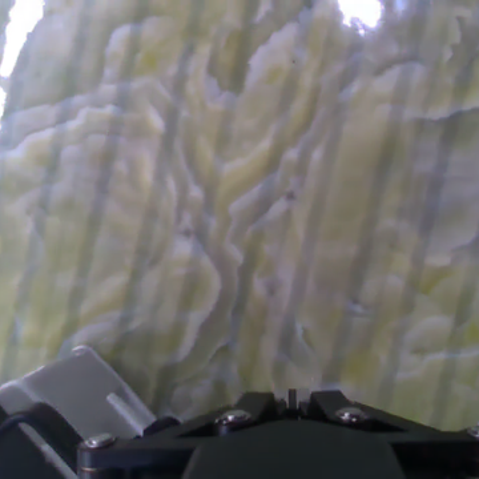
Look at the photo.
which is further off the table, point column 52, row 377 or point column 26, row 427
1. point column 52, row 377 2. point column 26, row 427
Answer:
2. point column 26, row 427
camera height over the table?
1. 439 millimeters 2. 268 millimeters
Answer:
1. 439 millimeters
